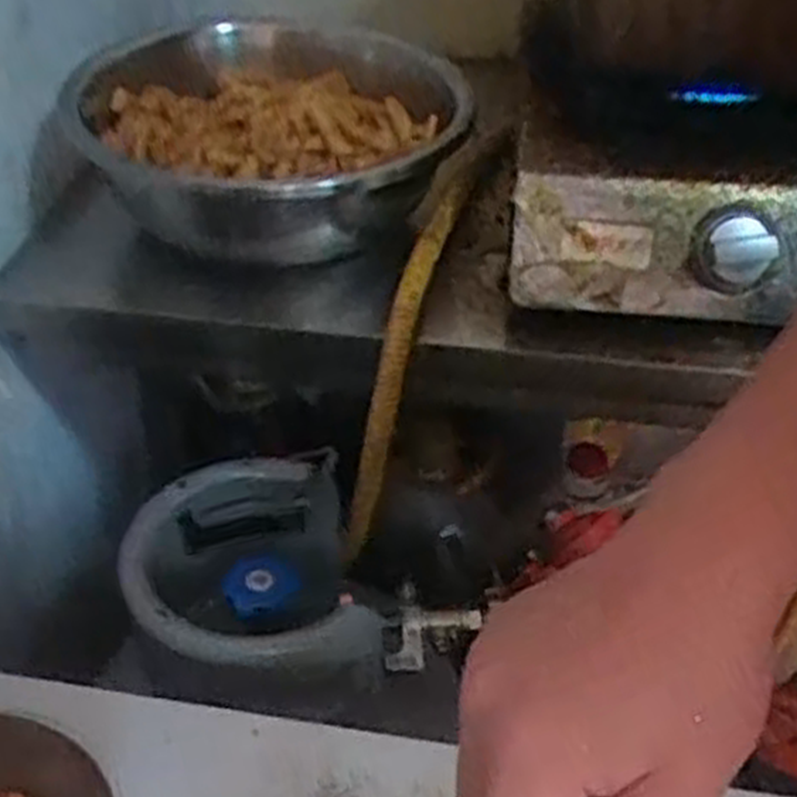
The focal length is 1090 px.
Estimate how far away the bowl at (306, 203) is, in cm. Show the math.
Opposite edges: (57, 106), (466, 138)
Physical span ~ 30.3 cm
Span in pixels = sqrt((466 - 57)**2 + (138 - 106)**2) = 410 px
Depth = focal length * physical span / span in pixels = 1090 * 30.3 / 410 = 80.6 cm
